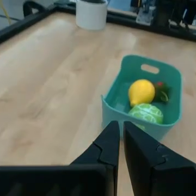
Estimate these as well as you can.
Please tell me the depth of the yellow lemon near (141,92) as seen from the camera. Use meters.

Roughly 0.276 meters.

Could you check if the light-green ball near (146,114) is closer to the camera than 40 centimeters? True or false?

True

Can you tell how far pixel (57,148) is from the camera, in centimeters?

23.2 centimeters.

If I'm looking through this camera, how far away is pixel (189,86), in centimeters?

That's 36.6 centimeters.

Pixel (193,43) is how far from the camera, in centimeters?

Roughly 55.0 centimeters.

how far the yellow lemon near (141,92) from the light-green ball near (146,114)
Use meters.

Straight line: 0.053 meters.

